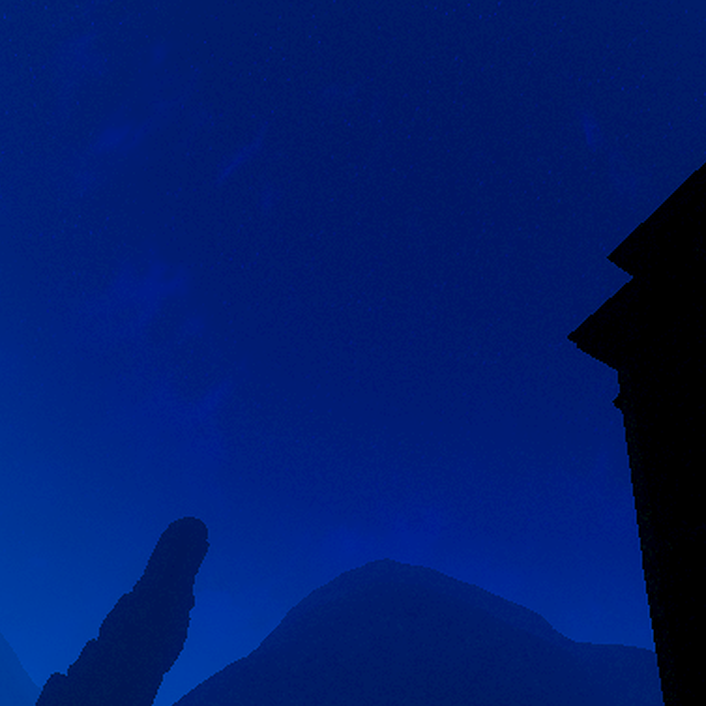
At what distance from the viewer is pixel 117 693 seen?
2525 inches

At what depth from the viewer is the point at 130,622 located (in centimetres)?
6850

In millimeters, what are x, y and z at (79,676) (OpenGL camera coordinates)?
(-27497, -34651, -64151)

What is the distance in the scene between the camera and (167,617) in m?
70.2

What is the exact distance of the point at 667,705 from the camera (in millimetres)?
4116

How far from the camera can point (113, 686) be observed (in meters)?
64.0

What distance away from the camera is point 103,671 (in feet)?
211

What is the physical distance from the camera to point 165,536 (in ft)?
258

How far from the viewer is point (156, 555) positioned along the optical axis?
250 ft

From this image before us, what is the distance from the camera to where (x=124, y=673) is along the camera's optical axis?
214ft
